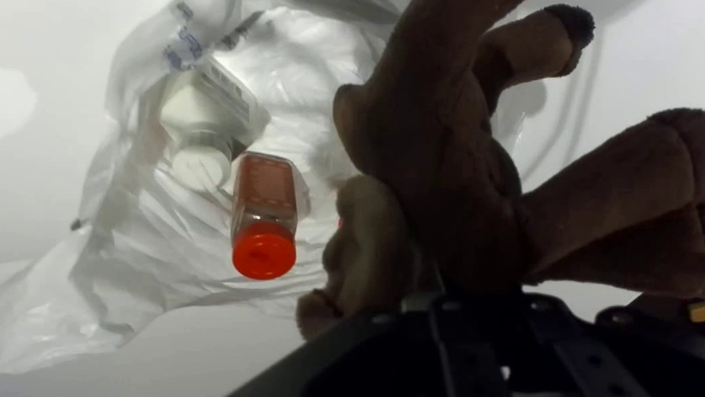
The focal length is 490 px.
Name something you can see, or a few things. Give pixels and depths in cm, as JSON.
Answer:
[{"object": "reindeer toy", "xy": [443, 148], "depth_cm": 15.0}]

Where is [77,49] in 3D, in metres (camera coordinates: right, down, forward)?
(-0.187, -0.101, 0.350)

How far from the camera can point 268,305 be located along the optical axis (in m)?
0.426

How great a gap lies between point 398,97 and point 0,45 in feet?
1.037

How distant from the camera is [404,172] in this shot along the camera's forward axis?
0.511 feet

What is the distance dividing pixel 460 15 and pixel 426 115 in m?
0.031

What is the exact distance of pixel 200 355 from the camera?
0.564 meters

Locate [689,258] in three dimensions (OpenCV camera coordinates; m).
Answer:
(0.098, 0.018, 0.137)

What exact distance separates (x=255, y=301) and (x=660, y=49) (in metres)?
0.410

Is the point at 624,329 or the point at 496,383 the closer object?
the point at 496,383

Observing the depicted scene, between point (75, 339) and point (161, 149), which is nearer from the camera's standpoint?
point (75, 339)

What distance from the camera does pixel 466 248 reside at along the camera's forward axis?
0.142 m

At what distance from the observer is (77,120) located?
0.380 meters

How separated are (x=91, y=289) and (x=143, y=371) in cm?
28.9

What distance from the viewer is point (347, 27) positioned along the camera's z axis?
35.2 centimetres

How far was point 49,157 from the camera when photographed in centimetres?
39.5

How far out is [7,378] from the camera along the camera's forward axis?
54.0 cm

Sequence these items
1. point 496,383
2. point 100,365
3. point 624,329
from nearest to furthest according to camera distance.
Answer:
point 496,383
point 624,329
point 100,365
